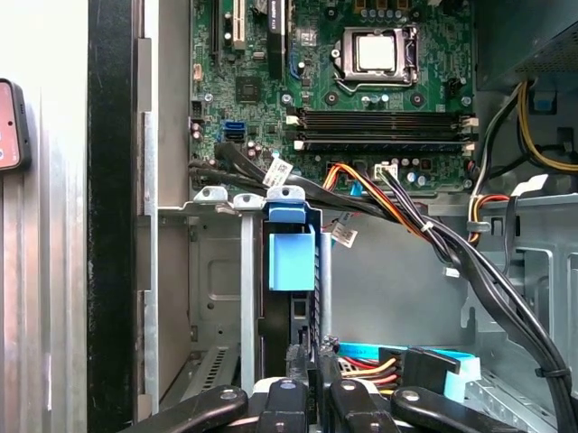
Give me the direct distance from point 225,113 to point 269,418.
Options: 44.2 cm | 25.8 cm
25.8 cm

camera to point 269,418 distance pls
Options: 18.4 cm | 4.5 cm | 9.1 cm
9.1 cm

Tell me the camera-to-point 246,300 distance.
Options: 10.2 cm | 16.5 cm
16.5 cm

